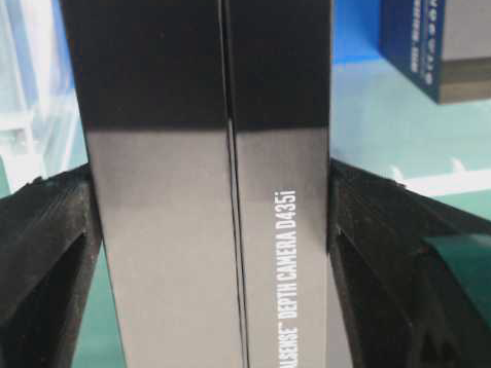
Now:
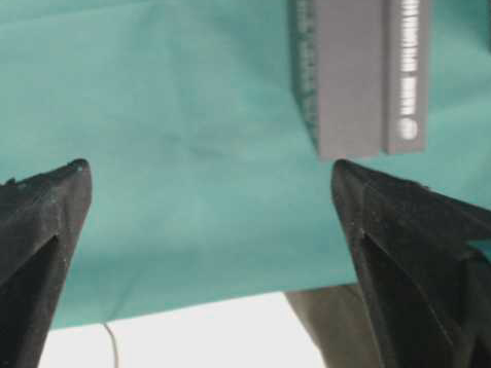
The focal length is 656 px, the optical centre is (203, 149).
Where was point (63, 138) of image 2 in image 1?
out of view
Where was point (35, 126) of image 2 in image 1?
out of view
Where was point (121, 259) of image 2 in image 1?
out of view
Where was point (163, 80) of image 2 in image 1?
hidden
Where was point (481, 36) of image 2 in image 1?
hidden
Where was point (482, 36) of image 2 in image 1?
hidden
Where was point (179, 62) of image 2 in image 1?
hidden
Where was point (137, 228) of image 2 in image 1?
out of view
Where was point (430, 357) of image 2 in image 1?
on the gripper
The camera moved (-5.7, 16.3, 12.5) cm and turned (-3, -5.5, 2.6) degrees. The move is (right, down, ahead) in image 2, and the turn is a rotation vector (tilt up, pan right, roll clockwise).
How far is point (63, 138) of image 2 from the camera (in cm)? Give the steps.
Match in image 1: out of view, so can't triangulate
Depth ≈ 41.5 cm
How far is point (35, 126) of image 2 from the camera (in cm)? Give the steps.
Match in image 1: out of view, so can't triangulate
Depth ≈ 41.0 cm
